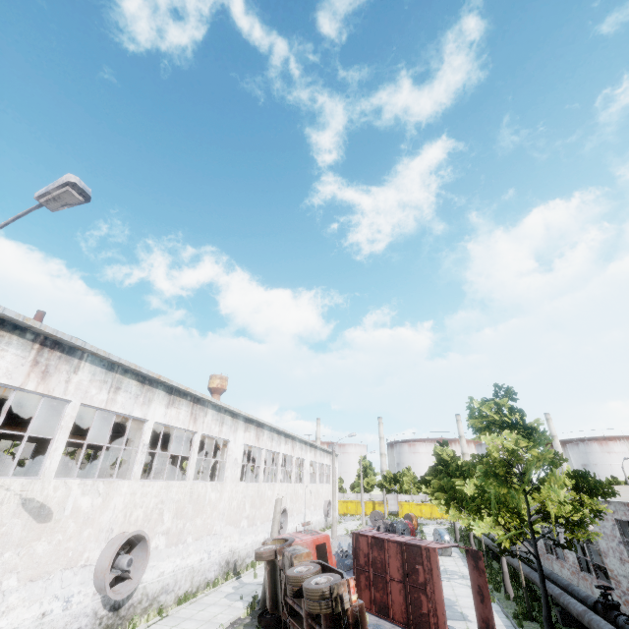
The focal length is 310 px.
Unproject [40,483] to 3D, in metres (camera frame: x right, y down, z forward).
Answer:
(-9.23, 5.69, 10.61)

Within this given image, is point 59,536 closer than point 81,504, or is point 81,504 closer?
point 59,536

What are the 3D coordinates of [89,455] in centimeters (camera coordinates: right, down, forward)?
(-2577, 1619, 3609)

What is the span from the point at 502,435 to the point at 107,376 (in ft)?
61.0

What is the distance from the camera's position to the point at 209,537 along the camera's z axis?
1884cm

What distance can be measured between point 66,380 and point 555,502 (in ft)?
64.4

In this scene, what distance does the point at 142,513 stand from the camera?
14.4 metres

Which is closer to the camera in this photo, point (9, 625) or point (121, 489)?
point (9, 625)

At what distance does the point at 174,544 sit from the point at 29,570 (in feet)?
23.8

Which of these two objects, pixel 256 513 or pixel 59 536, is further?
pixel 256 513

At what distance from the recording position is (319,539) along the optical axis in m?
15.4

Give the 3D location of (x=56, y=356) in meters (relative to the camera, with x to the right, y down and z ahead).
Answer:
(-9.47, 1.53, 11.54)

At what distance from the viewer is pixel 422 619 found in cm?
1305

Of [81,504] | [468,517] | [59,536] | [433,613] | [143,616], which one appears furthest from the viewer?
[468,517]

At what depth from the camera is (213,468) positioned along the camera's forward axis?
45344 mm

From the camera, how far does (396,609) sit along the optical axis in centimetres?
1407

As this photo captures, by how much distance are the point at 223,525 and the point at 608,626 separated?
742 inches

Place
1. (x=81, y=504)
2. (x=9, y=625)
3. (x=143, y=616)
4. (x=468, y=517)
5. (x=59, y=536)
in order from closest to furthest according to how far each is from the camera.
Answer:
(x=9, y=625), (x=59, y=536), (x=81, y=504), (x=143, y=616), (x=468, y=517)

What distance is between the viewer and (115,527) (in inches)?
514

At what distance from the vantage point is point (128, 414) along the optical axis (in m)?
14.2

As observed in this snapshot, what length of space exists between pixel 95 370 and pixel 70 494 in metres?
4.54

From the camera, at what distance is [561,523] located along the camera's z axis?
1241cm

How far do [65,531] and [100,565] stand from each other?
7.19 ft
